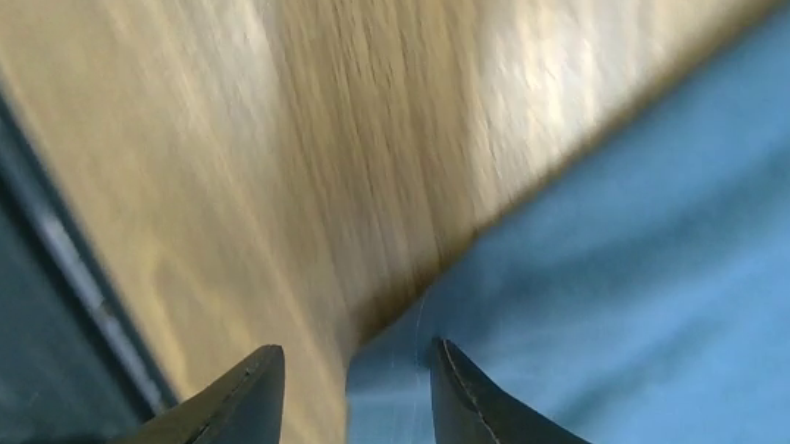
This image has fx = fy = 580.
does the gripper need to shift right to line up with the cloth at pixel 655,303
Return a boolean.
true

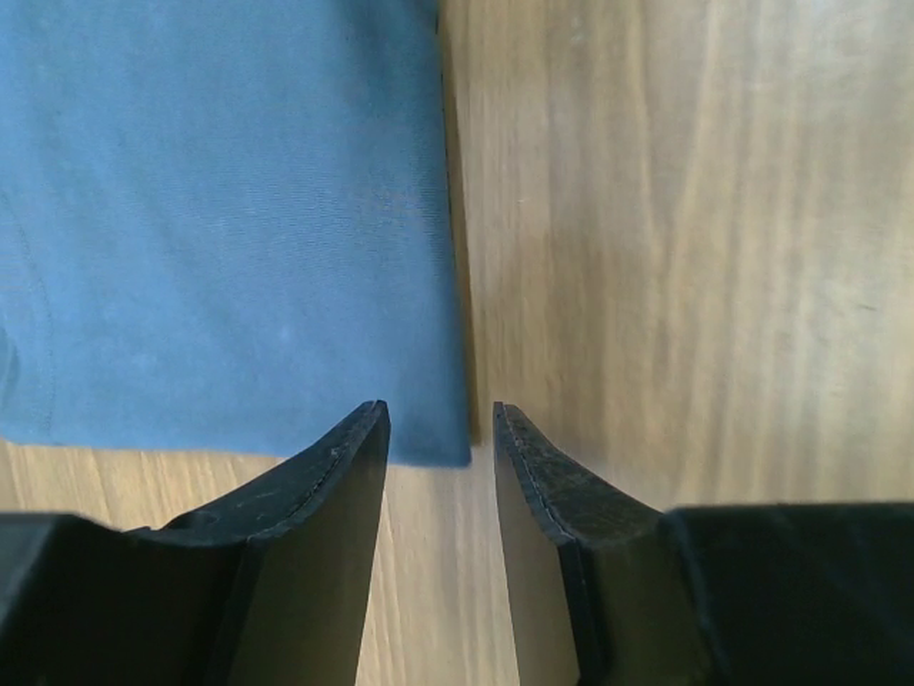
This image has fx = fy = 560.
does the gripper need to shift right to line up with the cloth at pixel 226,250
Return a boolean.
false

